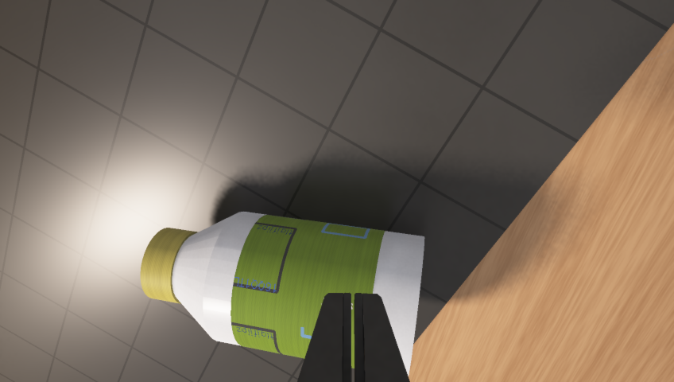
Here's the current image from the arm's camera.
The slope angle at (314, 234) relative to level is 82°.
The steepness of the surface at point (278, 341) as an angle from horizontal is 16°.
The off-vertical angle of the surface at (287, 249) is 29°.
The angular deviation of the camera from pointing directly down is 25°.
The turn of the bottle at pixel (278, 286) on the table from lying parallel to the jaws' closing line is 2°.
